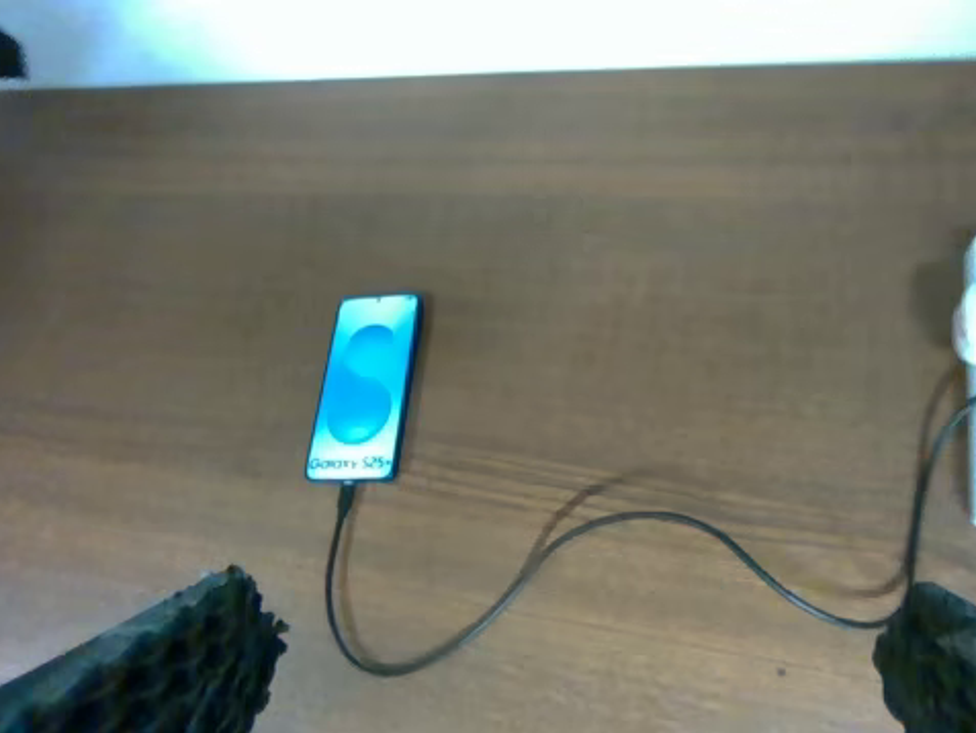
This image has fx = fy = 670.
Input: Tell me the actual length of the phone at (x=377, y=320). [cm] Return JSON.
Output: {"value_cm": 15.5}
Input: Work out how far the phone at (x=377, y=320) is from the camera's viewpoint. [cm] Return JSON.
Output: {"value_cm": 55.3}
